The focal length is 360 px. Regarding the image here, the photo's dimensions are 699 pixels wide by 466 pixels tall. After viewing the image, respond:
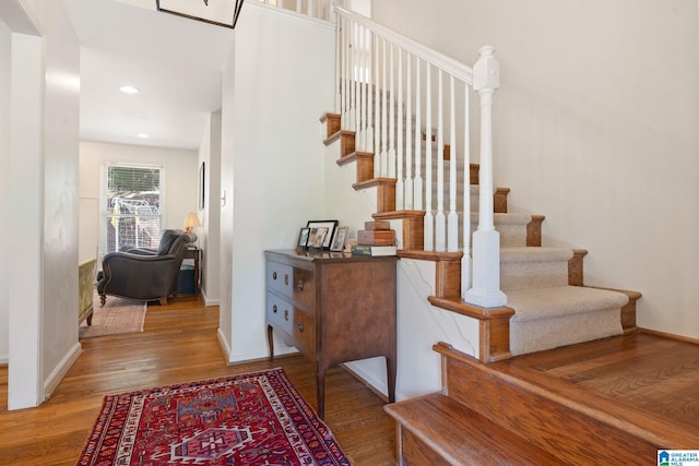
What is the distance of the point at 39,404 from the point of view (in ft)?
6.35

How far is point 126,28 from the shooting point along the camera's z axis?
267 cm

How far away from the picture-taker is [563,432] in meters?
1.10

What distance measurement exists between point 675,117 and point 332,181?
1983mm

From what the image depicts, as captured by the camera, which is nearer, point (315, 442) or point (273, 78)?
point (315, 442)

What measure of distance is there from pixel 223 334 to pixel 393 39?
8.30ft

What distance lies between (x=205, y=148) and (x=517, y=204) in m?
4.23

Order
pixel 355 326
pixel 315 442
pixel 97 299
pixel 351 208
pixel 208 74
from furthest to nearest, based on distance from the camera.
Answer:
pixel 97 299, pixel 208 74, pixel 351 208, pixel 355 326, pixel 315 442

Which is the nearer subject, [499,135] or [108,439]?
[108,439]

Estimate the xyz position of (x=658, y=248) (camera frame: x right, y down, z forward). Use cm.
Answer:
(151, 7, 175)

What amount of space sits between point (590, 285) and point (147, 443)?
7.86 ft

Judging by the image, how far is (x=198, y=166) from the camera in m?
6.59

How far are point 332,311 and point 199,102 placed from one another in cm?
347

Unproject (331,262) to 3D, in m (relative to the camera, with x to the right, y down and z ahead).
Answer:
(-0.09, 0.15, 1.77)

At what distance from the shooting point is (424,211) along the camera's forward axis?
6.31ft

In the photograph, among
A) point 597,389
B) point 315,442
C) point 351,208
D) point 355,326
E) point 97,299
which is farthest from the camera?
point 97,299

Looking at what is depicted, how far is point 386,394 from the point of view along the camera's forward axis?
6.65ft

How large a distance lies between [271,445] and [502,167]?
2.25 m

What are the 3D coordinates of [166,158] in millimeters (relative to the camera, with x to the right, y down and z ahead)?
(-3389, -1376, 6621)

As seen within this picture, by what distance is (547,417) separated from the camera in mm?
1145

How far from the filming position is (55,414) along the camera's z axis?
6.07 feet

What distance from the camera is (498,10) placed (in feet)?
8.50

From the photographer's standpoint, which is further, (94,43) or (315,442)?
(94,43)
